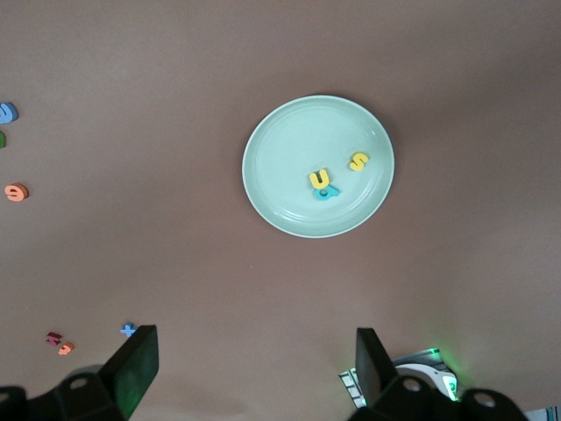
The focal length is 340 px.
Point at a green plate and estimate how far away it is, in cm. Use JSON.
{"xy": [280, 175], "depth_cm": 46.8}
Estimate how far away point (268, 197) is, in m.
0.480
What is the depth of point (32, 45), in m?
0.401
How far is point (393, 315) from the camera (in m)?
0.589
